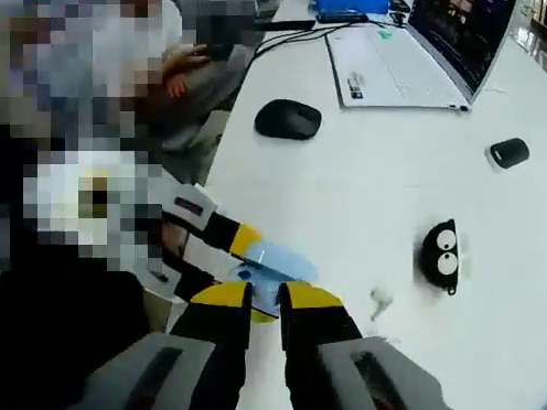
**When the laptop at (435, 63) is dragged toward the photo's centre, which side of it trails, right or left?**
Right

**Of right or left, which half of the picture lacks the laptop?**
Left

